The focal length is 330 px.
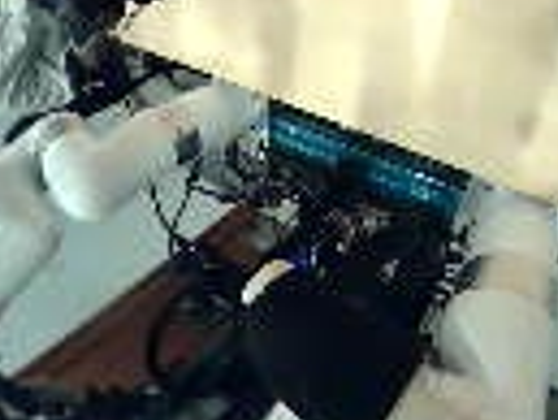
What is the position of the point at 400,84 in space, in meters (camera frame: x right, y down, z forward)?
(0.122, -0.123, 0.296)

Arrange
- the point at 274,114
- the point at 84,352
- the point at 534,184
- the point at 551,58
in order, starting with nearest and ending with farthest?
the point at 551,58, the point at 534,184, the point at 274,114, the point at 84,352

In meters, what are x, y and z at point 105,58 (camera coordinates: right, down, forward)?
(-0.818, -0.633, 1.308)

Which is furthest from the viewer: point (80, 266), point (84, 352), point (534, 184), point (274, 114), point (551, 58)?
point (80, 266)

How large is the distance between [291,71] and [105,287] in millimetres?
1606

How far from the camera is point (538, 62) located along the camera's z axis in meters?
0.197

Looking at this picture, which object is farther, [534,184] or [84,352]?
[84,352]

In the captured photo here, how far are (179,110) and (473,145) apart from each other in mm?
377

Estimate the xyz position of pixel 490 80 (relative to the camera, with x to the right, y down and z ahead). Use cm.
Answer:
(18.8, -10.6, 23.4)

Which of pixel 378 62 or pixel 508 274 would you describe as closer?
pixel 508 274

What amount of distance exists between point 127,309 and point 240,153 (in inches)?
50.99

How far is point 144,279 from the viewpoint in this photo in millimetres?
1666

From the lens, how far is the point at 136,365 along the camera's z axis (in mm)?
1426

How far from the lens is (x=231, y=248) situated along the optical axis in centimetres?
186.9

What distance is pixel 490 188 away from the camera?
0.332 m

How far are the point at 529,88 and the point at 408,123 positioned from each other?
12.8cm

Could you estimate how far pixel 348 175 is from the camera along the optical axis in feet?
1.573

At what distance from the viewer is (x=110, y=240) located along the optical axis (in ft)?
5.853

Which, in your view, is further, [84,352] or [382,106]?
[84,352]

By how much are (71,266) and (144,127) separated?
62.37 inches

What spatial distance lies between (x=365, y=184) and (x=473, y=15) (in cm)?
29.1

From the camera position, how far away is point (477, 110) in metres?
0.259

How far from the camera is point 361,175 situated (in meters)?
0.465
